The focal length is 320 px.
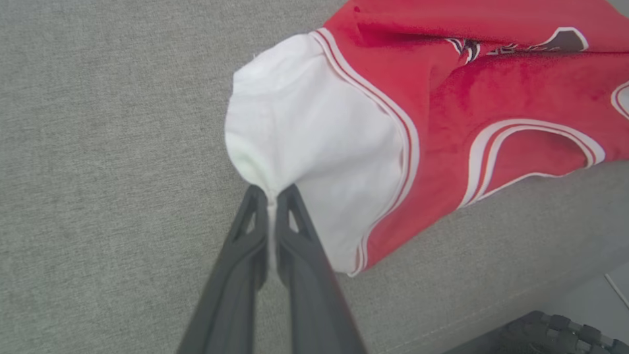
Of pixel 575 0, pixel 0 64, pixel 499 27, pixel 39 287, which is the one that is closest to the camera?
pixel 39 287

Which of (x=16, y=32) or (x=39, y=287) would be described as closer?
(x=39, y=287)

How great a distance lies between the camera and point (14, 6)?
0.198 m

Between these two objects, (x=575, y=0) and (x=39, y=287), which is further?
(x=575, y=0)

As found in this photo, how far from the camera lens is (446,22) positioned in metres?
0.220

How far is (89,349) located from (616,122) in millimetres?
404

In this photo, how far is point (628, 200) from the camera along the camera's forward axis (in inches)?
11.14

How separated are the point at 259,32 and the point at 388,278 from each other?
19.1 cm

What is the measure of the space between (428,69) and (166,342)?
22.1 centimetres

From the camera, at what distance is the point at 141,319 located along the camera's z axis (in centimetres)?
16.7

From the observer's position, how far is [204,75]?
20.9 centimetres

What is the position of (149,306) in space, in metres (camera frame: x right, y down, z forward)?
(-0.089, 0.070, 0.169)

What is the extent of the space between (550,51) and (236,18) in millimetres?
239

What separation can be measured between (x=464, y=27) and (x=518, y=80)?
7.1 centimetres

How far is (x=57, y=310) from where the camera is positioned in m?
0.157

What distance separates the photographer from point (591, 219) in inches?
10.61

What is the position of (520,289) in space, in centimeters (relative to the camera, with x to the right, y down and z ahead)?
(14.7, 8.0, 24.2)

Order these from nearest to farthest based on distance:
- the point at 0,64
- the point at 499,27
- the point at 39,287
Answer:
the point at 39,287
the point at 0,64
the point at 499,27

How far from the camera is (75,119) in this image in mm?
181

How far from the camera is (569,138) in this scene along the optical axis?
0.247 meters

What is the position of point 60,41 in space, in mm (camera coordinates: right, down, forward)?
(-168, -90, 195)

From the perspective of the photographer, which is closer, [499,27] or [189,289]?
[189,289]

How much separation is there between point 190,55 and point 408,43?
0.149m
